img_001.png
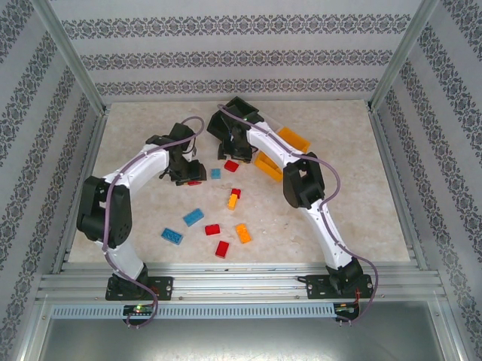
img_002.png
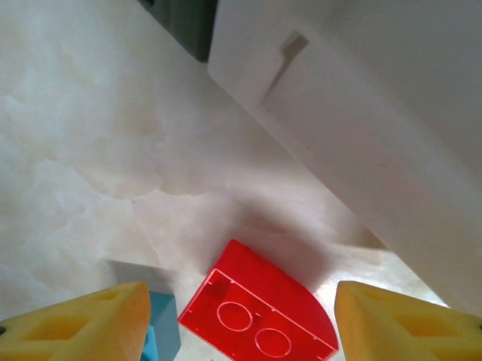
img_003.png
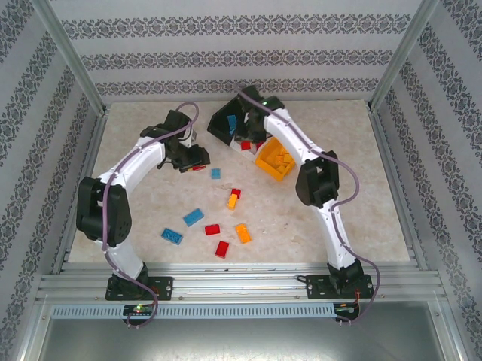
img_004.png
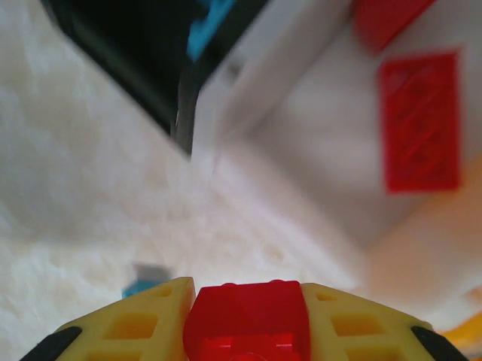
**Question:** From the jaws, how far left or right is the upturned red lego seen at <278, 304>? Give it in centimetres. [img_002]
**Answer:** 1.2 centimeters to the right or so.

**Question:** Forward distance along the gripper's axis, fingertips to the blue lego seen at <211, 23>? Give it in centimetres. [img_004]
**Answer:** Around 10.8 centimeters to go.

